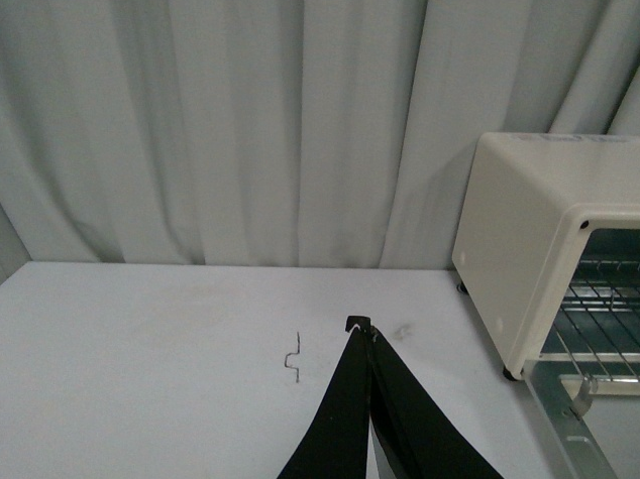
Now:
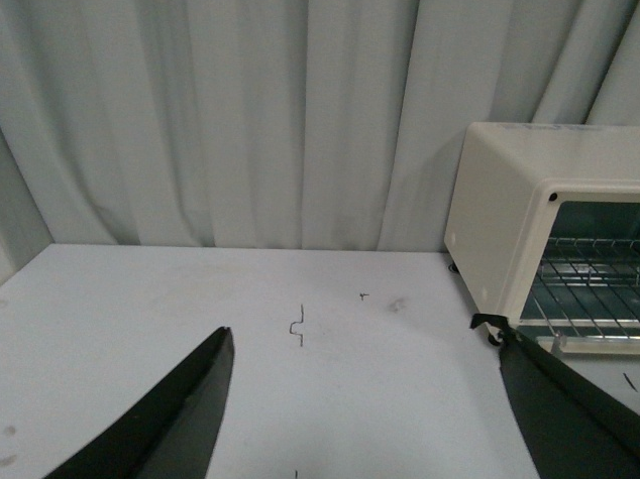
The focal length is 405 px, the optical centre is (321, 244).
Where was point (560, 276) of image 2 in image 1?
[580, 301]
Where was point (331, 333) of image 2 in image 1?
[330, 365]
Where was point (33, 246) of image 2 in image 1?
[7, 265]
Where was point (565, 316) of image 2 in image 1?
[590, 349]
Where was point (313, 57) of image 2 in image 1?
[310, 62]
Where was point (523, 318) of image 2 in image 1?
[543, 352]
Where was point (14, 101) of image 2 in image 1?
out of view
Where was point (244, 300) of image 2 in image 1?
[235, 326]
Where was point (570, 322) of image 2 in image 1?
[596, 356]
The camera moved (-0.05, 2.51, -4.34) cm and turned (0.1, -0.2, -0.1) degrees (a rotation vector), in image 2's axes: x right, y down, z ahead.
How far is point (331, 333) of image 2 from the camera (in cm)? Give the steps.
Match in image 1: (330, 365)
Lens distortion: small
Corrected for the turn = (330, 365) rotated by (-0.1, 0.2, 0.1) degrees = (331, 366)
Parallax in y = 366 − 333 = 33 px
Pixels from centre = 366 − 244 = 122 px
Depth = (focal length × move down − pixels from centre × move ahead) / parallax = (405 × 2.51 − 122 × (-4.34)) / 33 = (1016.55 − (-529.48)) / 33 = 1546.03 / 33 = 46.8 cm
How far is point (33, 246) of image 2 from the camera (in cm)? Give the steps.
Match in image 1: (7, 265)
Lens distortion: small
Corrected for the turn = (7, 265) rotated by (-0.1, 0.2, 0.1) degrees = (9, 265)
Parallax in x = 9 − 33 = -24 px
Pixels from centre = 9 − 321 = -312 px
Depth = (focal length × move right − pixels from centre × move ahead) / parallax = (405 × (-0.05) − (-312) × (-4.34)) / (-24) = (-20.25 − 1354.08) / (-24) = -1374.33 / (-24) = 57.3 cm
